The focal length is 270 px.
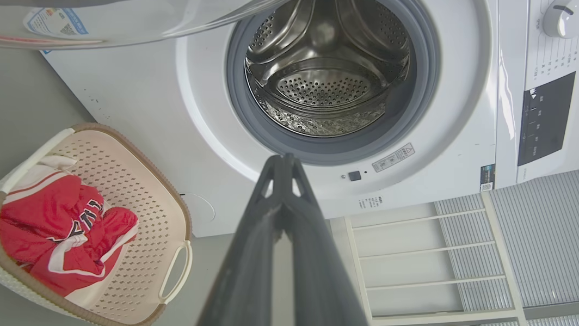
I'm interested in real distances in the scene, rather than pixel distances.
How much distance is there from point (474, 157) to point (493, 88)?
132mm

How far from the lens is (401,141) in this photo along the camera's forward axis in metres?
0.494

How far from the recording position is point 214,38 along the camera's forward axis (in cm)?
41.8

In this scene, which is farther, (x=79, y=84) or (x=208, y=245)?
(x=208, y=245)

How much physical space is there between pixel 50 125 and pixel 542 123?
2.896ft

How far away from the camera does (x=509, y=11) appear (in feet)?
1.104

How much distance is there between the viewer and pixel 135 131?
535 millimetres

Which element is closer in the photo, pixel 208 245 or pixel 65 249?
pixel 65 249

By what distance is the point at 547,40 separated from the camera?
1.171 ft

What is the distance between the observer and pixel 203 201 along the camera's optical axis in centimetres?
64.0

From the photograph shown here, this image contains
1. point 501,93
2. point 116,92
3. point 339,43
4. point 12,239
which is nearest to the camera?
point 12,239

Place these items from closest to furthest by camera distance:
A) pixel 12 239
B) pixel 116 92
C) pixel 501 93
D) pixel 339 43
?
1. pixel 12 239
2. pixel 501 93
3. pixel 116 92
4. pixel 339 43

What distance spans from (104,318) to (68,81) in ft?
1.393

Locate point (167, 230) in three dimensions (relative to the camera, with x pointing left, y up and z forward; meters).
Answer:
(0.253, -0.139, 0.554)

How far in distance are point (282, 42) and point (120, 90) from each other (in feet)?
1.506

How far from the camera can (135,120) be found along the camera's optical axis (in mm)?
515

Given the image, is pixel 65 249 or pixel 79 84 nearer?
pixel 65 249

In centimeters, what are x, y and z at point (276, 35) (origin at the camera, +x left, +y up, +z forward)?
(3.7, 36.3, 73.6)

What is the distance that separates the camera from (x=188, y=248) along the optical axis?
1.720 feet

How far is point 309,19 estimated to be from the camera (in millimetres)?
717

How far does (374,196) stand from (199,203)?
402 mm

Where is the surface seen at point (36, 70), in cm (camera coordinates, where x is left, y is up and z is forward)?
(47.7, 17.3, 46.6)

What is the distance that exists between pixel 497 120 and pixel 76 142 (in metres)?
0.696
